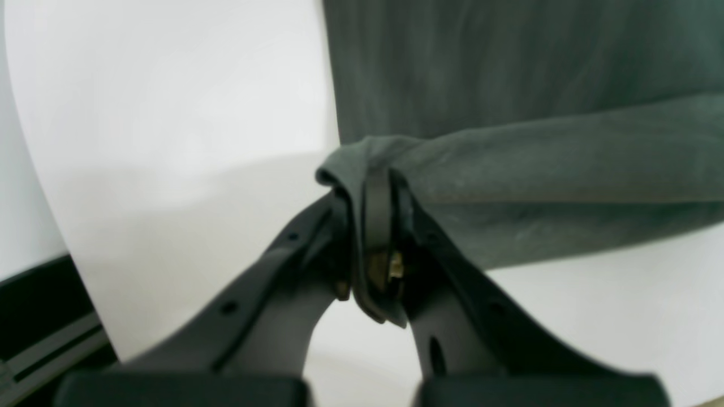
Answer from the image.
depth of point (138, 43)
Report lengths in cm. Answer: I'd say 21.7 centimeters.
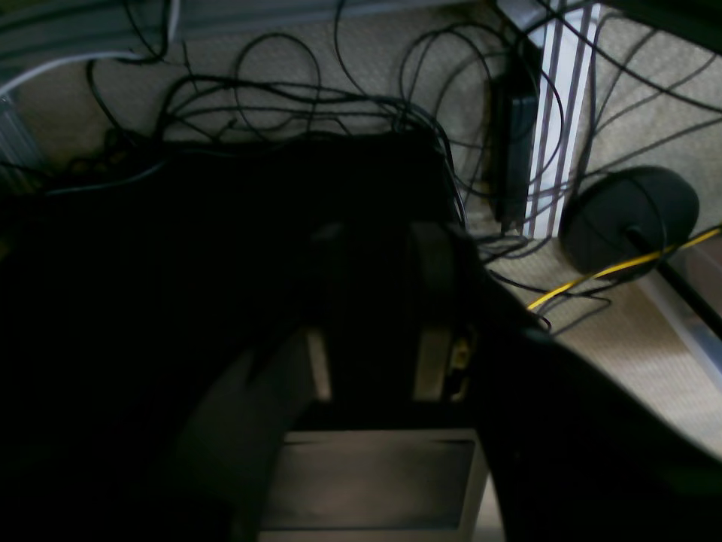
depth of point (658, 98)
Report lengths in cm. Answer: I'd say 57.1 centimeters.
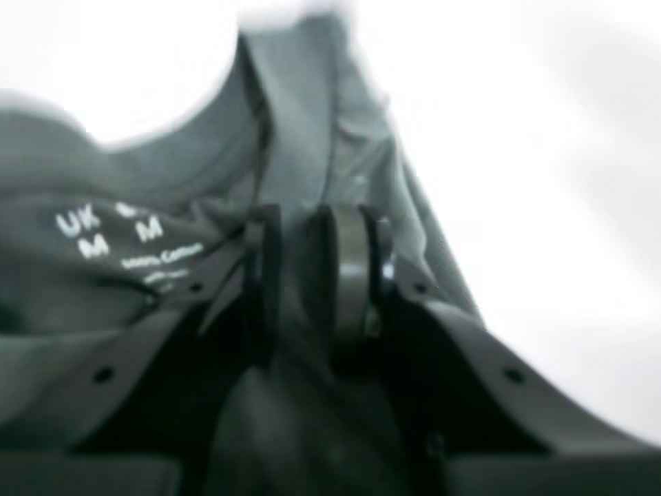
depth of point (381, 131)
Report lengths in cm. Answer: I'd say 12.8 centimeters.
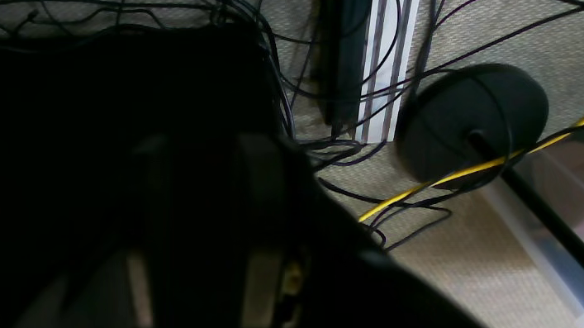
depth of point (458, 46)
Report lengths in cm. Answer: I'd say 70.4 centimeters.
